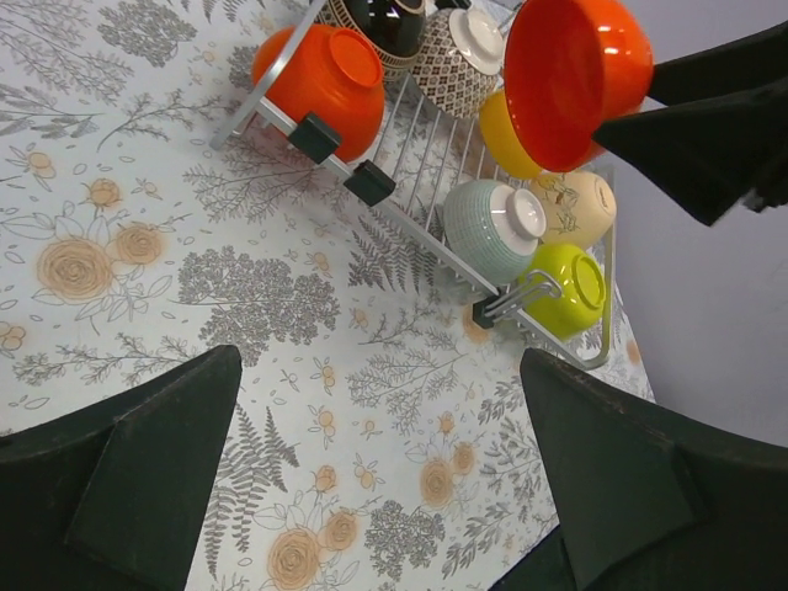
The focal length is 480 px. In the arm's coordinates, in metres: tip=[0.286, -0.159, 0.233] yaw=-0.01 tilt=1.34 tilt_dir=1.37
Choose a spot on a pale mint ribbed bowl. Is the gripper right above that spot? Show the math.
Pale mint ribbed bowl: at (474, 240)
Going straight down, the gripper lands at: (166, 428)
Error right in the image ≈ 0.214 m
Error up in the image ≈ 0.177 m
Image right, in the arm's axes = (cos(yaw), sin(yaw)) = (cos(-0.01), sin(-0.01)) = (1.000, -0.010)
Image up, in the arm's axes = (-sin(yaw), cos(yaw)) = (0.010, 1.000)
Move = error right × image right + error up × image up = 0.214 × (1.000, -0.010) + 0.177 × (0.010, 1.000) = (0.216, 0.175) m
New position = tip + move = (0.286, -0.159) + (0.216, 0.175) = (0.502, 0.016) m
Distance to move = √(0.216² + 0.175²) = 0.278 m
Lined up (within 0.02 m)? 0.278 ≥ 0.02, so no
